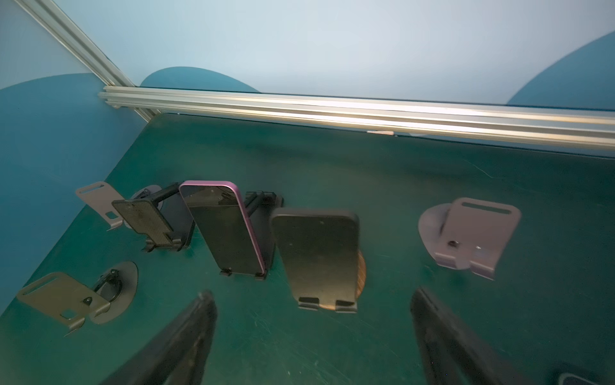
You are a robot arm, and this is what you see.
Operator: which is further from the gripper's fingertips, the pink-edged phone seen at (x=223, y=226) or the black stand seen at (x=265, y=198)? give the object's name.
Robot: the black stand
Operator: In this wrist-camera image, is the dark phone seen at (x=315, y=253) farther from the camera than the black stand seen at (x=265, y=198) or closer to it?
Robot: closer
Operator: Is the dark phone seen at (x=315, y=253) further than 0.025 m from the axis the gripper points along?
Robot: yes
